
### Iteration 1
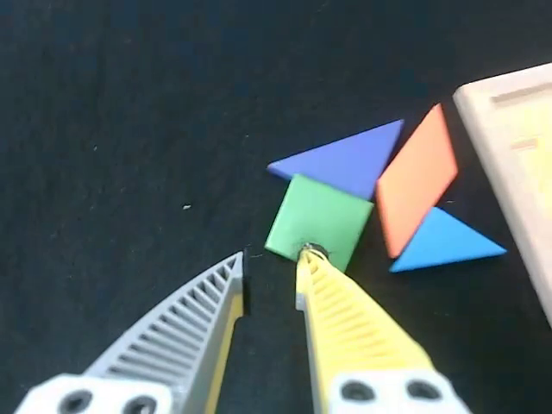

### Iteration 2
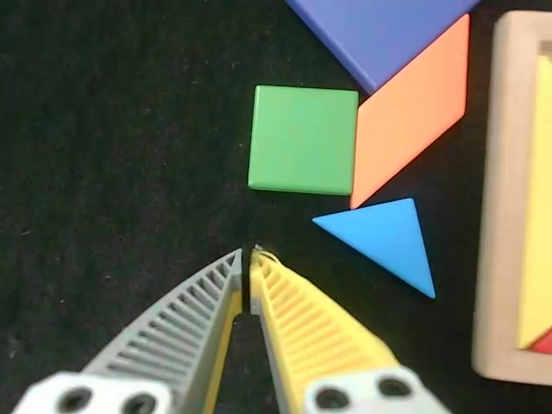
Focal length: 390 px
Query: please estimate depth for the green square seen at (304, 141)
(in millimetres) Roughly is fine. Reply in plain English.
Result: Measured from the camera, the green square seen at (304, 141) is 132 mm away.
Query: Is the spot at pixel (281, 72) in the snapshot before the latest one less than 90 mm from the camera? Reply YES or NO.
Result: NO
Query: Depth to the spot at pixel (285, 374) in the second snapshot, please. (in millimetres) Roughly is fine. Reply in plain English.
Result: The range from the camera to the spot at pixel (285, 374) in the second snapshot is 82 mm.
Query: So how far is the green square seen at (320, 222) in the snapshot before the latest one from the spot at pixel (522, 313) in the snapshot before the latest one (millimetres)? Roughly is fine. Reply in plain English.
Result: Measured in 3D, the distance from the green square seen at (320, 222) in the snapshot before the latest one to the spot at pixel (522, 313) in the snapshot before the latest one is 89 mm.
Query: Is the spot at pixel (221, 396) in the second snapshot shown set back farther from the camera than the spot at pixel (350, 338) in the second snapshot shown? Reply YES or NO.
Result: YES
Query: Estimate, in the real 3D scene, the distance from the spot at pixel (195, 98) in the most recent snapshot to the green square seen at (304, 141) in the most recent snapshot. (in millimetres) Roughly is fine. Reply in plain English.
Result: From the spot at pixel (195, 98) in the most recent snapshot to the green square seen at (304, 141) in the most recent snapshot it is 43 mm.
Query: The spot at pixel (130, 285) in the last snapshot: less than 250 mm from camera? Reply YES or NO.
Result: YES
